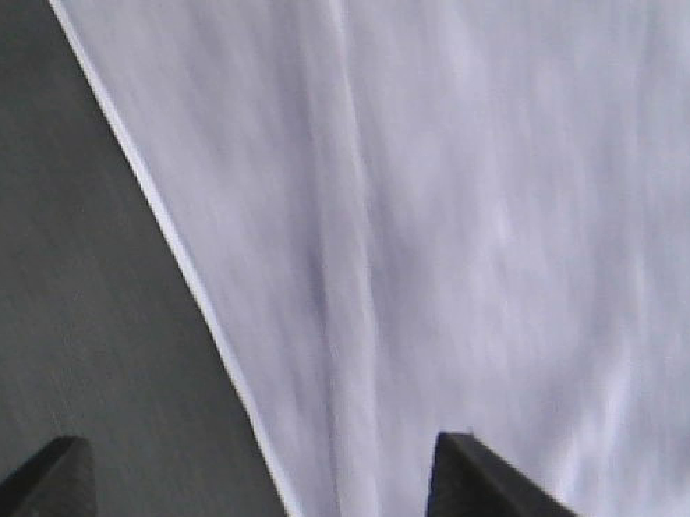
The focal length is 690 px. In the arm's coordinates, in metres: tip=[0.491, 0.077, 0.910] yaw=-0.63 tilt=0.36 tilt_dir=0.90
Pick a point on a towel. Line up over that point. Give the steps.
Towel: pixel (457, 209)
Spot straight below the gripper: (243, 375)
Error right in the image ≈ 0.091 m
Error up in the image ≈ 0.074 m
Image right, in the arm's axes = (cos(yaw), sin(yaw)) = (cos(-0.63), sin(-0.63)) = (0.808, -0.589)
Image up, in the arm's axes = (-sin(yaw), cos(yaw)) = (0.589, 0.808)
Move = error right * image right + error up * image up = 0.091 * (0.808, -0.589) + 0.074 * (0.589, 0.808) = (0.117, 0.006) m
Goal = tip + move = (0.491, 0.077) + (0.117, 0.006) = (0.608, 0.083) m
Length of the move = sqrt(0.117^2 + 0.006^2) = 0.117 m
Lined up already (within 0.02 m)? 0.117 >= 0.02, so no
